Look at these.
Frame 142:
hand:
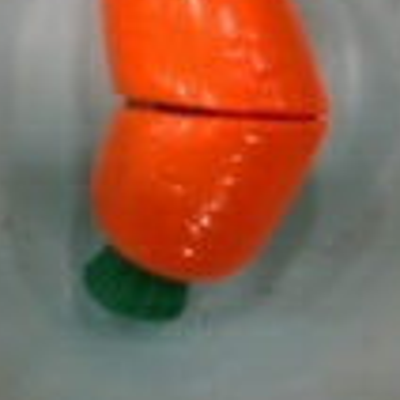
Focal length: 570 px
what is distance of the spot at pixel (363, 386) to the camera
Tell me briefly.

Roughly 10 cm.

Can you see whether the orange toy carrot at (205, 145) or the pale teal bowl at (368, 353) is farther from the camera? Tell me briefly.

The pale teal bowl is further away.

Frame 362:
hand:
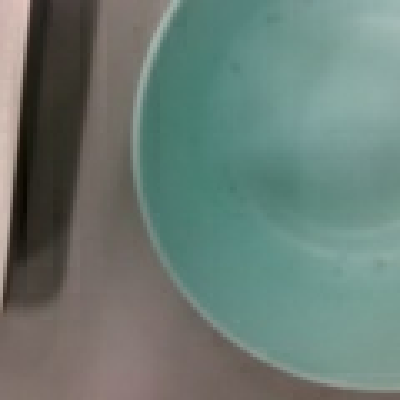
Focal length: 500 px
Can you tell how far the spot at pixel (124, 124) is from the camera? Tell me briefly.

That's 18 cm.

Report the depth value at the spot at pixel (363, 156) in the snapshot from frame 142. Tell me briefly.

12 cm, roughly.

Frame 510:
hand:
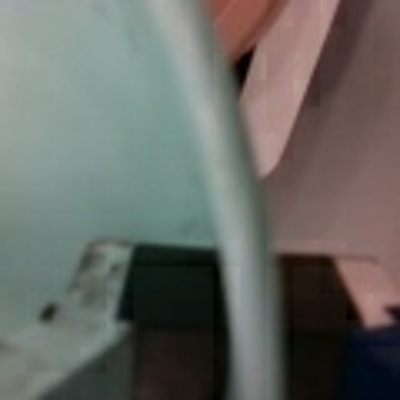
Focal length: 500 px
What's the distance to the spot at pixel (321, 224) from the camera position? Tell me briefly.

It's roughly 21 cm from the lens.

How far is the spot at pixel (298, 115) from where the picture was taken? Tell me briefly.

I'd estimate 19 cm.

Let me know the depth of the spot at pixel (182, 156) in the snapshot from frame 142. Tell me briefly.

Depth: 8 cm.

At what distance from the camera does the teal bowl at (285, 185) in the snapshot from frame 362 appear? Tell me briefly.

That's 17 cm.

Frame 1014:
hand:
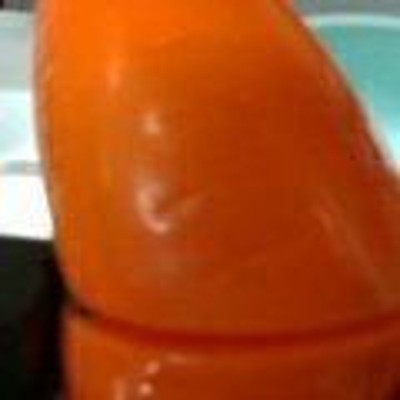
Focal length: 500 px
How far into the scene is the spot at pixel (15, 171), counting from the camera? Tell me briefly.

Roughly 17 cm from the viewpoint.

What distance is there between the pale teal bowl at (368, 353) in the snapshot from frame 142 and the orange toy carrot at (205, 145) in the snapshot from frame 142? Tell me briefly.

They're about 5 cm apart.

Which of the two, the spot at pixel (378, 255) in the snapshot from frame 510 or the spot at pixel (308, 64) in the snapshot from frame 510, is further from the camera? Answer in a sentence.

The spot at pixel (378, 255) in the snapshot from frame 510 is farther.

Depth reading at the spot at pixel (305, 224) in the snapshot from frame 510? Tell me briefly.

21 cm or so.

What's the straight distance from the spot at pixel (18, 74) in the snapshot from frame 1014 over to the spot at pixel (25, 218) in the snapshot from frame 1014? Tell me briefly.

5 cm or so.

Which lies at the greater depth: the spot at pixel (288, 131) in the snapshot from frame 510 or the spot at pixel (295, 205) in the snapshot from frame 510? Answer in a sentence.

The spot at pixel (295, 205) in the snapshot from frame 510 lies farther out.

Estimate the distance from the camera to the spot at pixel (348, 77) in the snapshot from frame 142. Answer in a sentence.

The spot at pixel (348, 77) in the snapshot from frame 142 sits about 12 cm away.

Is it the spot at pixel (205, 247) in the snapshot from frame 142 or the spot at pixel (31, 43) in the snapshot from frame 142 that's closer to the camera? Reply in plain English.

Going with the spot at pixel (205, 247) in the snapshot from frame 142.

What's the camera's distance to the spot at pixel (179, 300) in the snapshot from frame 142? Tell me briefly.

Looks like 11 cm.

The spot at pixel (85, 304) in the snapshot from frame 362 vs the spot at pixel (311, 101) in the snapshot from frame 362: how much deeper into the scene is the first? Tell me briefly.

About 3 cm.

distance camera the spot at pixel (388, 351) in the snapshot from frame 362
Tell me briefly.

Looks like 14 cm.

